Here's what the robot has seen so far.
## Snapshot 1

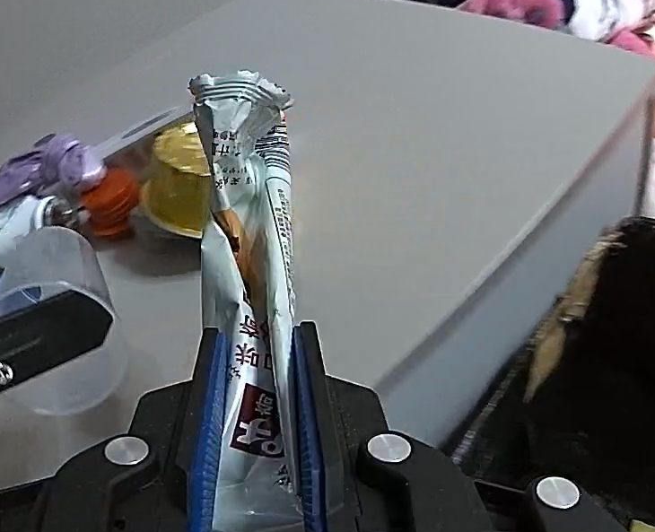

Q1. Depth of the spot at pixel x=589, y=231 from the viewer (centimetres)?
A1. About 33.0cm.

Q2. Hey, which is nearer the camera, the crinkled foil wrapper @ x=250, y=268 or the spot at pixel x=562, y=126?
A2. The crinkled foil wrapper @ x=250, y=268.

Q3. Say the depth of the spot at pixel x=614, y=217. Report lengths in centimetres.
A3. About 36.1cm.

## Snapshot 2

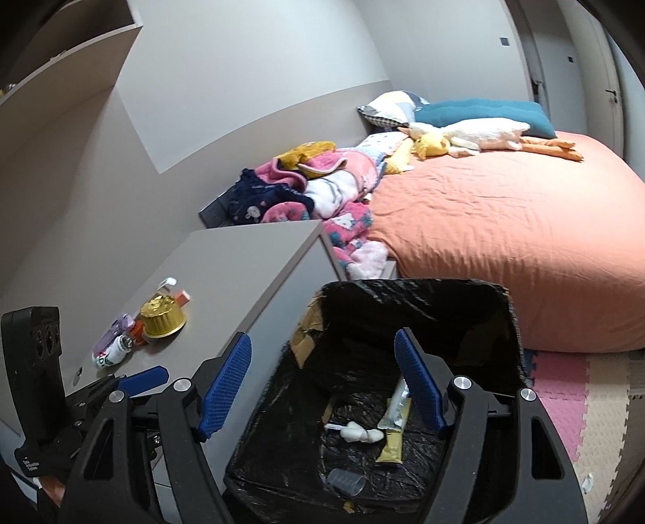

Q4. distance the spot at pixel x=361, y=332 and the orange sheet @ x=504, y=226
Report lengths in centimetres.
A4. About 59.4cm.

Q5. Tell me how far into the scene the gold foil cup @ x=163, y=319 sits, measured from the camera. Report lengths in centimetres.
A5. About 30.9cm.

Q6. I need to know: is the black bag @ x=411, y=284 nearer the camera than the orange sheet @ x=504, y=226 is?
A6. Yes.

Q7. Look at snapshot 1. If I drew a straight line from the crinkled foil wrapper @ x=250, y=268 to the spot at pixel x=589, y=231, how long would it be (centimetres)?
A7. About 27.4cm.

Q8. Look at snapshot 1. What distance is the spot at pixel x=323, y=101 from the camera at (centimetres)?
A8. About 38.0cm.

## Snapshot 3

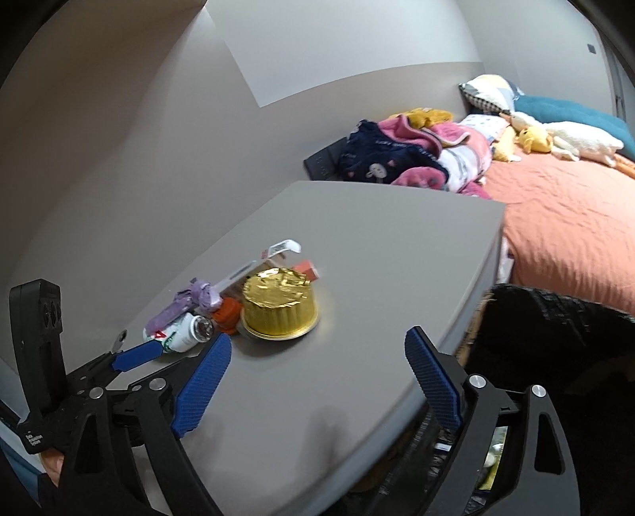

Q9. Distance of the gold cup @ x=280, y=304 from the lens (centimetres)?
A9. About 21.3cm.

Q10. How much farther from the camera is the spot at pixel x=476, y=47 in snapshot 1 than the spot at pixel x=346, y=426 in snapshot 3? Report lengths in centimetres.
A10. 22.9cm.

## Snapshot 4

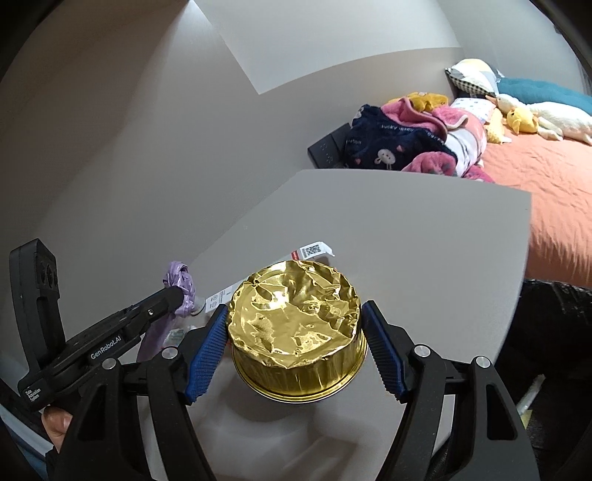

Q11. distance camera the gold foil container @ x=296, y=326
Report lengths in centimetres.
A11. About 9.9cm.

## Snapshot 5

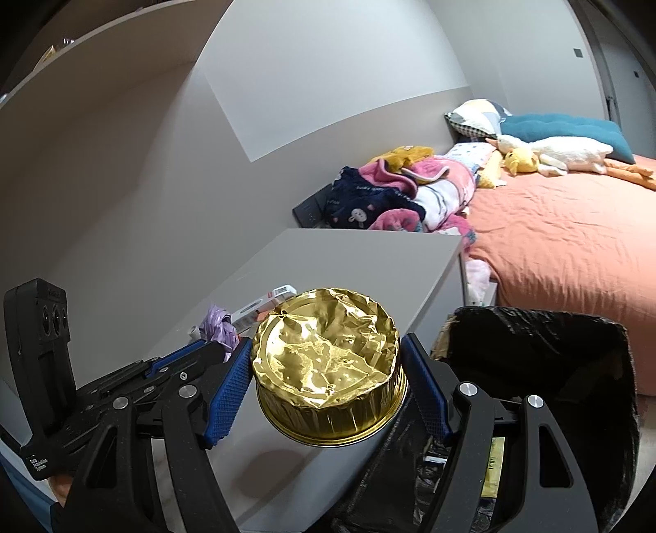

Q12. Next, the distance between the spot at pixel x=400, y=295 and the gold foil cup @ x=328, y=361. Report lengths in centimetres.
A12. About 23.3cm.

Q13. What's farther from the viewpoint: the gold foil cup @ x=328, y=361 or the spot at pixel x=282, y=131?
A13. The spot at pixel x=282, y=131.

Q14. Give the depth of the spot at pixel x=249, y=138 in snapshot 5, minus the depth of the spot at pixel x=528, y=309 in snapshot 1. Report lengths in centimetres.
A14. 27.2cm.

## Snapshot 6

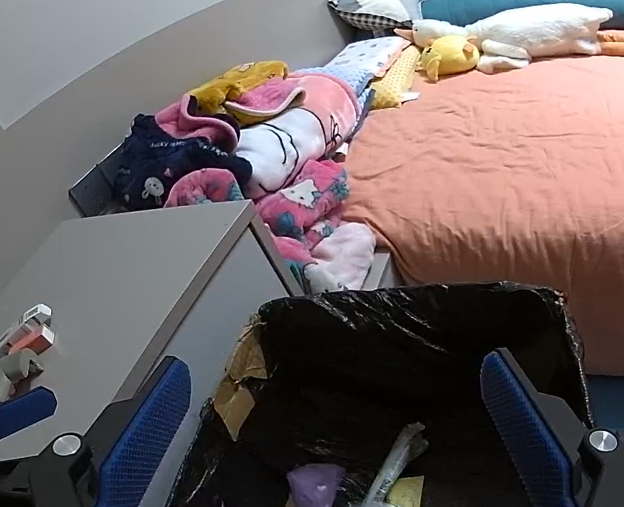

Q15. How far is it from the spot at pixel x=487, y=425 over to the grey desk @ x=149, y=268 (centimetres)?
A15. About 42.1cm.

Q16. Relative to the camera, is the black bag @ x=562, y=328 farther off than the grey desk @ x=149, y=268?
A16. No.

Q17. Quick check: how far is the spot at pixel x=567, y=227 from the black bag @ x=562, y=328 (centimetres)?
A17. About 44.2cm.

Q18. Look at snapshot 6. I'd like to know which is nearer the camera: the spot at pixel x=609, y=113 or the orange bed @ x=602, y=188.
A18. The orange bed @ x=602, y=188.

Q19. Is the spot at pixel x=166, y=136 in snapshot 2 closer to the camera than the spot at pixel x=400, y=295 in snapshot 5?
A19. No.

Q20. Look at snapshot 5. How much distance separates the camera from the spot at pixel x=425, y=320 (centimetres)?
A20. About 29.7cm.

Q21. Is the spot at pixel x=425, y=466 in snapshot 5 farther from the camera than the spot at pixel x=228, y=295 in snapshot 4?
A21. Yes.

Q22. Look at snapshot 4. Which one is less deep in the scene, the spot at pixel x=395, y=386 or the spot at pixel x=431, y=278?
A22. The spot at pixel x=395, y=386.

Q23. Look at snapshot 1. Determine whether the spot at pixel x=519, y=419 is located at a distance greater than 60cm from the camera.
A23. No.

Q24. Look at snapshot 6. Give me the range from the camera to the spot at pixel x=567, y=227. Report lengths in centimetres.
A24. About 61.7cm.

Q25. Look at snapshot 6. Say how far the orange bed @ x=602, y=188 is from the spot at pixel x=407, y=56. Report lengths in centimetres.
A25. About 98.5cm.

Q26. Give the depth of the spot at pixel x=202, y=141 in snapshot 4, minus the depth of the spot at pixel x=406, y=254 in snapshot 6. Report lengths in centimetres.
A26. -37.1cm.

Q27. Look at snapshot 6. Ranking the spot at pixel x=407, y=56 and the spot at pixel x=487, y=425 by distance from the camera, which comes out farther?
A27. The spot at pixel x=407, y=56.

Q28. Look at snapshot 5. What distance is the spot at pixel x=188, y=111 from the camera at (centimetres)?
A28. About 45.1cm.

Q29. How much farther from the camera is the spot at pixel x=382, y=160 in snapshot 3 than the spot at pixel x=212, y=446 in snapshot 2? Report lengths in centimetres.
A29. 27.6cm.

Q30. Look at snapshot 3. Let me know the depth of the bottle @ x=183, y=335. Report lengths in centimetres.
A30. About 25.6cm.

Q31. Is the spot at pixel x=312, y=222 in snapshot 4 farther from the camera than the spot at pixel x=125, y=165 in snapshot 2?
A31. No.

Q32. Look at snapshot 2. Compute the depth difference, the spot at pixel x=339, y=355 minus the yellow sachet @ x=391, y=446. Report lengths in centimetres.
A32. About 13.9cm.

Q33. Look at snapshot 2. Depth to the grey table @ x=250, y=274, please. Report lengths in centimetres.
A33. About 37.4cm.

